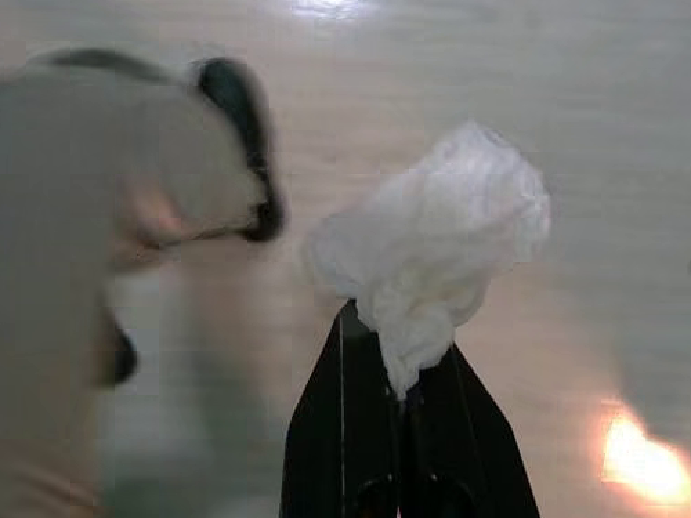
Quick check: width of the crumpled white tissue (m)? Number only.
0.026
